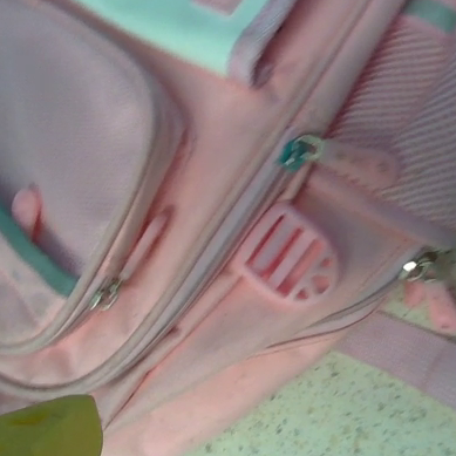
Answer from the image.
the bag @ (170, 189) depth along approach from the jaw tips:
11.0 centimetres.
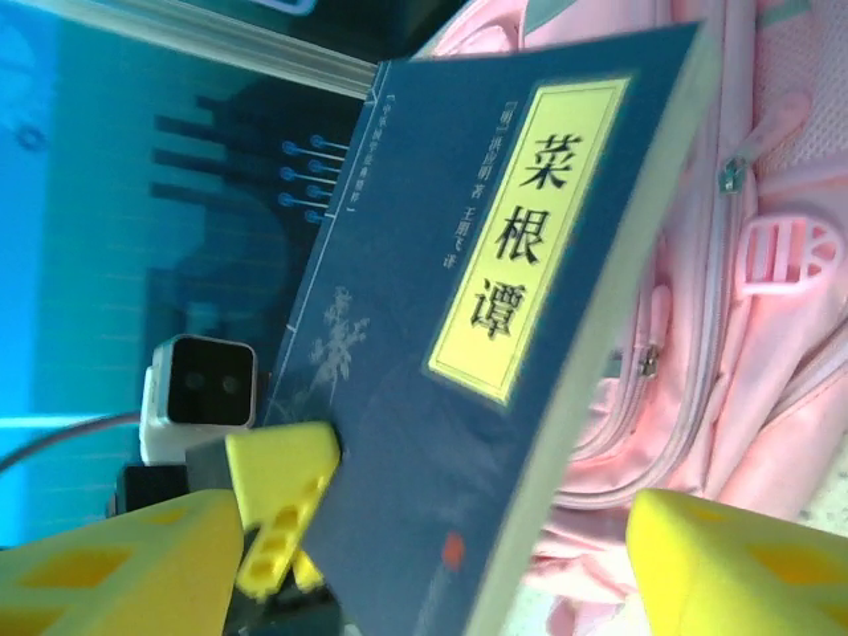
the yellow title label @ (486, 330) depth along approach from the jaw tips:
5.9 centimetres.
